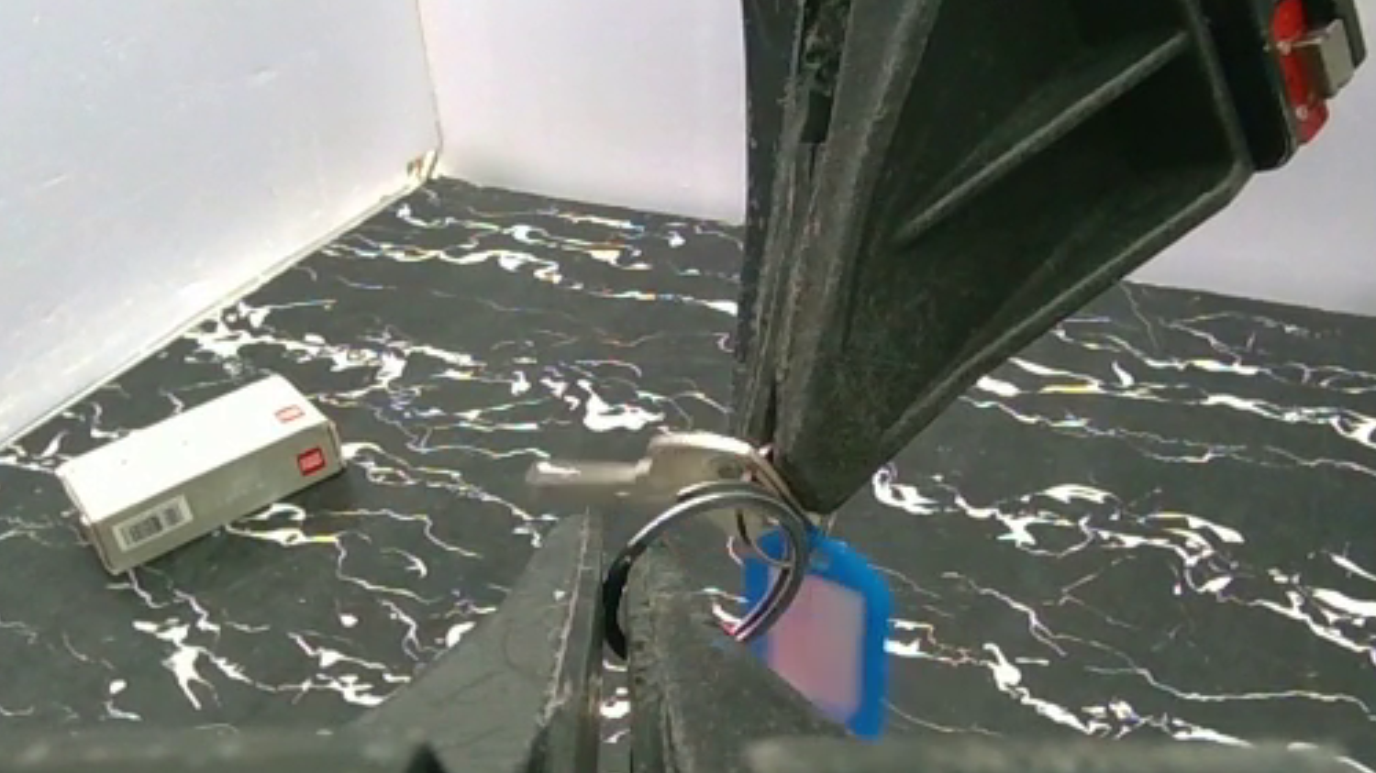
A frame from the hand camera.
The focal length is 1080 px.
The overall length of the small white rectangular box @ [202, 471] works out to 11.2 centimetres.
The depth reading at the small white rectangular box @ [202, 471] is 47.8 centimetres.
